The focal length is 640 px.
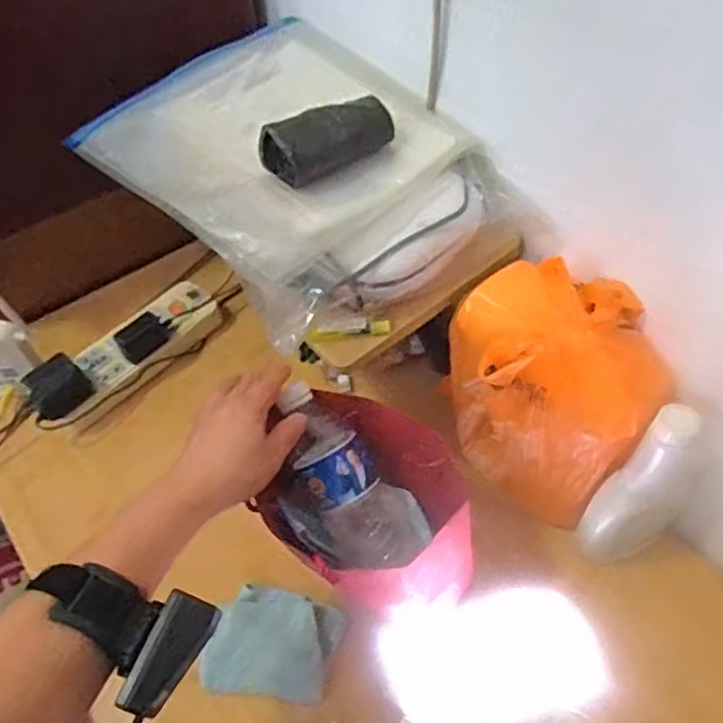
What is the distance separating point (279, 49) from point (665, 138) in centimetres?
39.6

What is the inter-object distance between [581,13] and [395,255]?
249 mm

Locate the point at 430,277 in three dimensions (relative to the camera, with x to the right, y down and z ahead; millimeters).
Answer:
(62, -74, 573)

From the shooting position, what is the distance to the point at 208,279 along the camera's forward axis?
0.843 m

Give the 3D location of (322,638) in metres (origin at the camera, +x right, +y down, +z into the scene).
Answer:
(-0.036, 0.257, 0.575)

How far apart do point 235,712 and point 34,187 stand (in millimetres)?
672

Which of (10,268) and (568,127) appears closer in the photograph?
(568,127)

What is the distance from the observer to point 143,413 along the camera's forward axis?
80.7 cm

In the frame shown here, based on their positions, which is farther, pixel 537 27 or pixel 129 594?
pixel 537 27

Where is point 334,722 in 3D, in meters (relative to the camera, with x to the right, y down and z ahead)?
(-0.023, 0.307, 0.522)

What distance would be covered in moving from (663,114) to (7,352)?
2.376 ft

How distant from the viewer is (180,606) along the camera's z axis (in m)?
0.381

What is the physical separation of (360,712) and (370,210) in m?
0.430

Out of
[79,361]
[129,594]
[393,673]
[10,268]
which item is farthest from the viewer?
[10,268]

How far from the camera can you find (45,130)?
0.806 metres

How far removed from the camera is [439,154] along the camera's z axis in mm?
575

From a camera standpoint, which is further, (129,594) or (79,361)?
(79,361)

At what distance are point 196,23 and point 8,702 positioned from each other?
79.5 centimetres

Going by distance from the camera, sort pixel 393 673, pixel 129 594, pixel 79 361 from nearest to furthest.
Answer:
pixel 129 594 → pixel 393 673 → pixel 79 361

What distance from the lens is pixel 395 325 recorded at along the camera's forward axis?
57.2cm

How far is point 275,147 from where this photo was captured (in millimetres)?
538

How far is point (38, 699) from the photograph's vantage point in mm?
331

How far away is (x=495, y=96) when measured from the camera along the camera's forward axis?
22.71 inches
